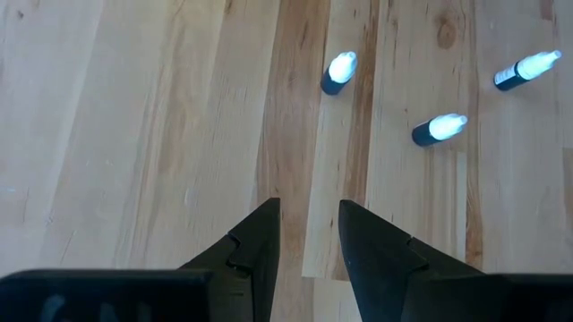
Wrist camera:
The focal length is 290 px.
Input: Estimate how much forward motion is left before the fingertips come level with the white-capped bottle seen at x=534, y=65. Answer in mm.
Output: 148 mm
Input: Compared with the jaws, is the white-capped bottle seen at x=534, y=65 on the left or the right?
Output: Right
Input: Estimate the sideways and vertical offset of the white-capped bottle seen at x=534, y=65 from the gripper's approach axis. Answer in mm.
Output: 187 mm right, 51 mm up
